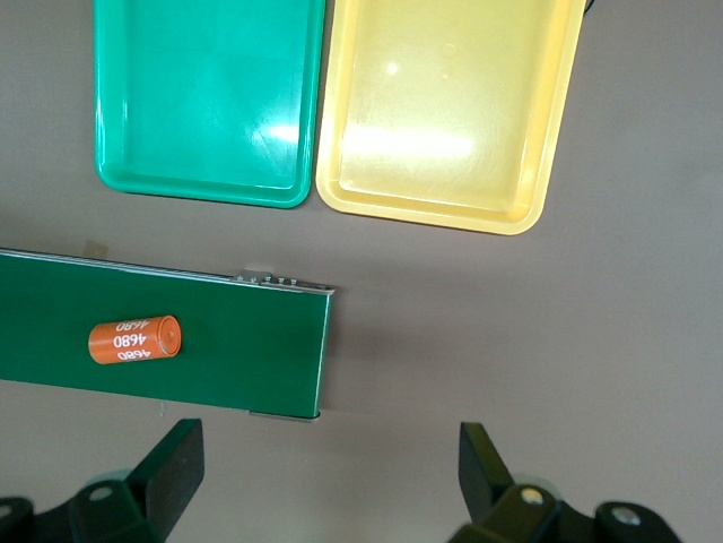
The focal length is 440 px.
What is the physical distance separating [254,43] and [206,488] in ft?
1.916

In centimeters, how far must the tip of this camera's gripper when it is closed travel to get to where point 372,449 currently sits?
46.6

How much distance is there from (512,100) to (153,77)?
16.66 inches

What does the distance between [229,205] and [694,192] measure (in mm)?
565

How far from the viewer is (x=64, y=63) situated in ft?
1.668

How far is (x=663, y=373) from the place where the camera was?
1.861 ft

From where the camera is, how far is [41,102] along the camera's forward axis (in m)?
0.517

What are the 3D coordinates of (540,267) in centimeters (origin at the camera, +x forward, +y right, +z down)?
(54.4, 22.0, -0.7)

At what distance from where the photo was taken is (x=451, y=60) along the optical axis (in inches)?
19.72

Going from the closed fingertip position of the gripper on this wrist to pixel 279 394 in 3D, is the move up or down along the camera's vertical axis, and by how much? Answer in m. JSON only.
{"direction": "down", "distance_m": 0.080}

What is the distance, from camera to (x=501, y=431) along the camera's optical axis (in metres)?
0.585

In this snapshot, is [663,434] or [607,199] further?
[663,434]

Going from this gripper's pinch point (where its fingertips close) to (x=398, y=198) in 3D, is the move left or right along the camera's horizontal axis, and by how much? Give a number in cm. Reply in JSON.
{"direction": "right", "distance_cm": 5.2}

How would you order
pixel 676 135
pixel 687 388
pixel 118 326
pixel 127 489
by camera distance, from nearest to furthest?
1. pixel 127 489
2. pixel 118 326
3. pixel 676 135
4. pixel 687 388

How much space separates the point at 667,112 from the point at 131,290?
0.649m

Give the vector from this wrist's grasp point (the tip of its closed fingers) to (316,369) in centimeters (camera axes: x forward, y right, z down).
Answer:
(33.8, -4.4, 5.0)

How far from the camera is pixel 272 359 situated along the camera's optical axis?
19.62 inches

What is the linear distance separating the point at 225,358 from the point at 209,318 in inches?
1.94

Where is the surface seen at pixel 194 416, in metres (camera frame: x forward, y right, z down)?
(0.588, -0.229, 0.194)

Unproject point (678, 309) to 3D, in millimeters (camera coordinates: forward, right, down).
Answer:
(551, 400, 46)

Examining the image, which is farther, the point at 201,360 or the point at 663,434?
the point at 663,434

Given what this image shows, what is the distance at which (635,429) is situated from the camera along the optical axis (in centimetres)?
58.2

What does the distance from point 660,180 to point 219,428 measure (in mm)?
644

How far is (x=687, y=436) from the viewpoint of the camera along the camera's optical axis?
22.94 inches

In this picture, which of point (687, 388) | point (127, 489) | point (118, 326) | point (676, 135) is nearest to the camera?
point (127, 489)

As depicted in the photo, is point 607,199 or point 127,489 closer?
point 127,489

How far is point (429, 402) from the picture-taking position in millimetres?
579
